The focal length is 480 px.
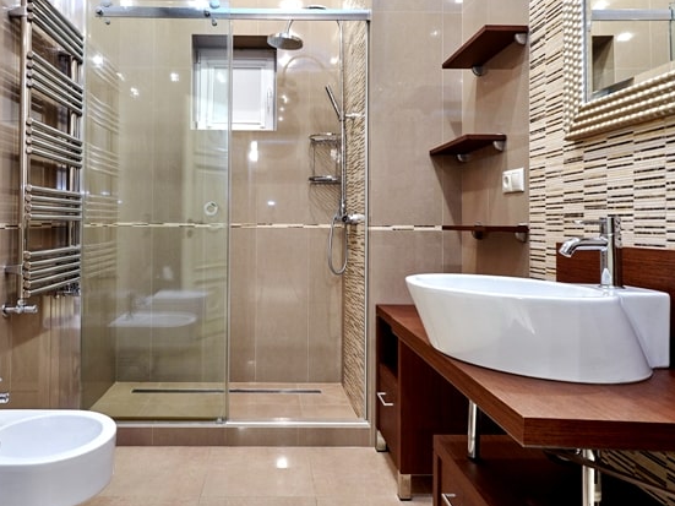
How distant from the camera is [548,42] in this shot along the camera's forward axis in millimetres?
1712

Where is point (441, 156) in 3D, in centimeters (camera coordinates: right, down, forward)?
(53, -51, 252)

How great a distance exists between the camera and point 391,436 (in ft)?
7.16

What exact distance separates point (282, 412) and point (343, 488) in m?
0.74

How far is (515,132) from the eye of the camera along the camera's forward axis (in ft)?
6.51

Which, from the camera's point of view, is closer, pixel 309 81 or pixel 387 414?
pixel 387 414

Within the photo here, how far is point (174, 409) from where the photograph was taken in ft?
8.12

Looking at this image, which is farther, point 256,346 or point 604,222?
point 256,346

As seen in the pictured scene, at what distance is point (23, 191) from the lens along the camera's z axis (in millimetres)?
1747

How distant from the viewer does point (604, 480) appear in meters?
1.32

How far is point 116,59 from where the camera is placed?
236 centimetres

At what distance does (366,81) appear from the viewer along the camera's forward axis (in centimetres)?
256

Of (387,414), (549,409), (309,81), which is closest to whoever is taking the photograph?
(549,409)

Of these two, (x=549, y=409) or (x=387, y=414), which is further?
(x=387, y=414)

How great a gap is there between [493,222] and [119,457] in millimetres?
2085

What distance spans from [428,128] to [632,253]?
1.42 metres

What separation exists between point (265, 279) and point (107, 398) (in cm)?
127

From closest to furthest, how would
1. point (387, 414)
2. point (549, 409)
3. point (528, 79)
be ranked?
1. point (549, 409)
2. point (528, 79)
3. point (387, 414)

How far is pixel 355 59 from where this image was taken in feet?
9.38

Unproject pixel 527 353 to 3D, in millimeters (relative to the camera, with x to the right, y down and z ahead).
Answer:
(372, 197, 999)

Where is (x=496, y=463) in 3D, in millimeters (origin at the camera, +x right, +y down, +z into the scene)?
(429, 574, 1385)

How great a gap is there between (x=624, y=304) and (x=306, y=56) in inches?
109

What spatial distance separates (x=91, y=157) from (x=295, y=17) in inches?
53.0
